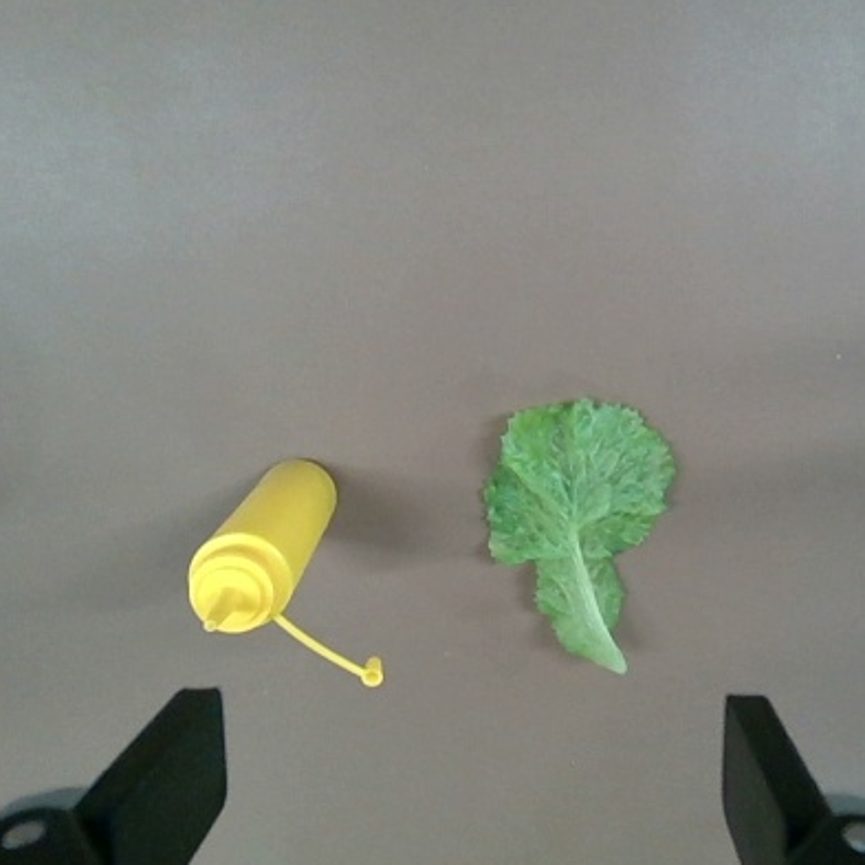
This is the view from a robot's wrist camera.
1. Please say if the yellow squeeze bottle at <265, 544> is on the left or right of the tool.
Left.
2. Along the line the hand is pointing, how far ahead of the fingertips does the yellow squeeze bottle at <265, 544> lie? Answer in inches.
9.0 in.
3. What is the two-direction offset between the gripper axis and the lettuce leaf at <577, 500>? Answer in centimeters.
3.8 cm to the right / 4.0 cm down.
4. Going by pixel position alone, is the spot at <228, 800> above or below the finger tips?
Below.
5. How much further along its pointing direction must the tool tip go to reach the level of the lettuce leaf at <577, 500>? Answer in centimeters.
35.4 cm.
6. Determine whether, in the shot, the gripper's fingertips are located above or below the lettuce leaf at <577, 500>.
Below.
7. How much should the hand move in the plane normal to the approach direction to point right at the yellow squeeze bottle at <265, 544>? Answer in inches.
4.4 in to the left / 1.2 in down.
